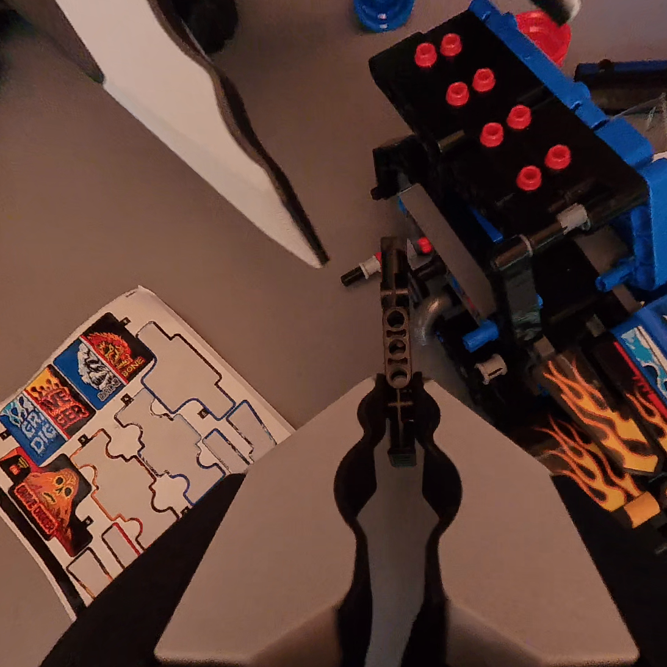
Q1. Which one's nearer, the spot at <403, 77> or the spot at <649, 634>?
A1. spot at <649, 634>

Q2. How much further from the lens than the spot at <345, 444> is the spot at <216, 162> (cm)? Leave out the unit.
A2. 4.0

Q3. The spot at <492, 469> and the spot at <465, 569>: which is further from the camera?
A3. spot at <492, 469>

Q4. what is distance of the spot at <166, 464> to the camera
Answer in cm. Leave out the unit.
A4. 20.6

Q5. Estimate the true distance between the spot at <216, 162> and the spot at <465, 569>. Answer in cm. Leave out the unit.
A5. 11.6

